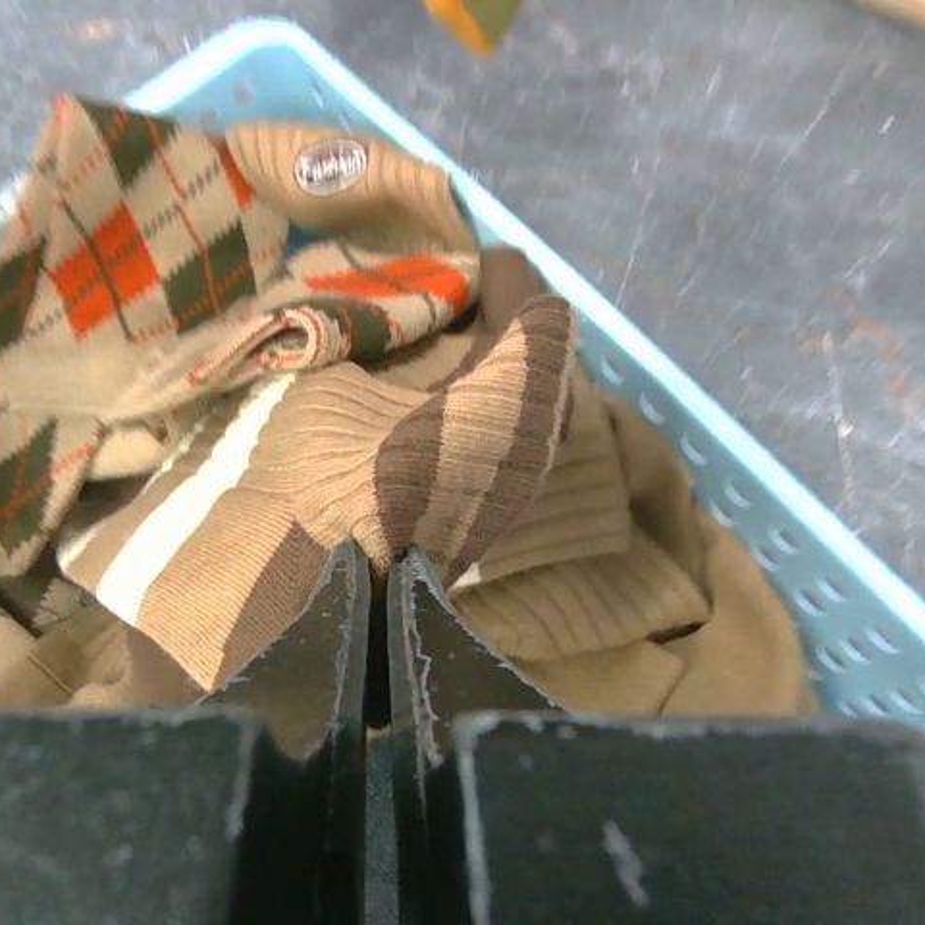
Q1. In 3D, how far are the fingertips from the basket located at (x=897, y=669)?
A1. Around 128 millimetres

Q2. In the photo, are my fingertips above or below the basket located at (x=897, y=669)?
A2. Above

